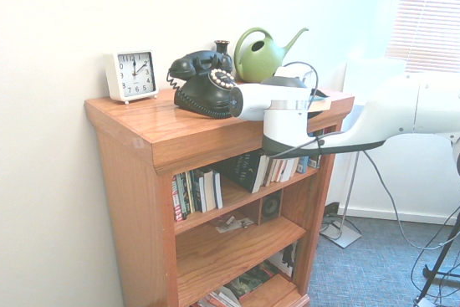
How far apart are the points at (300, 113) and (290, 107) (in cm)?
2.7
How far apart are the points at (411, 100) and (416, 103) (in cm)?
0.8
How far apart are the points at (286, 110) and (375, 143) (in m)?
0.19
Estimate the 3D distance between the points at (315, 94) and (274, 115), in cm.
27.5
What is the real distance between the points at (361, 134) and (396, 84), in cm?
10.5
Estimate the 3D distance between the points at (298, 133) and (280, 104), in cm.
7.3
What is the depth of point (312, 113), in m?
0.96
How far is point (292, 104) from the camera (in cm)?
70.2
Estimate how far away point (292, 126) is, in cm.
71.3
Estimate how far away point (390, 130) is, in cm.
61.9
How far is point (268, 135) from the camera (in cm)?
73.6
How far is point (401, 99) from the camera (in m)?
0.58
